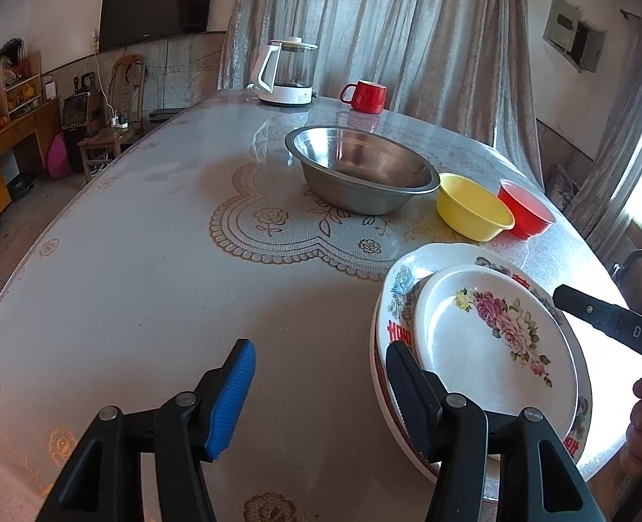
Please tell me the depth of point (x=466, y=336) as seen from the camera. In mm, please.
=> Its depth is about 175 mm.
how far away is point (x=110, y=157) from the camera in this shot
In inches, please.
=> Approximately 62.3 in.
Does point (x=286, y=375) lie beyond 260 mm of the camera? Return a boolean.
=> False
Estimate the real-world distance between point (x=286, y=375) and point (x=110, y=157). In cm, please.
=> It comes to 232.1 cm.
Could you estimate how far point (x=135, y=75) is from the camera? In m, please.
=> Looks like 1.378 m.
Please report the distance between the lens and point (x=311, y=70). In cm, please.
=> The camera is 56.0 cm from point (x=311, y=70).
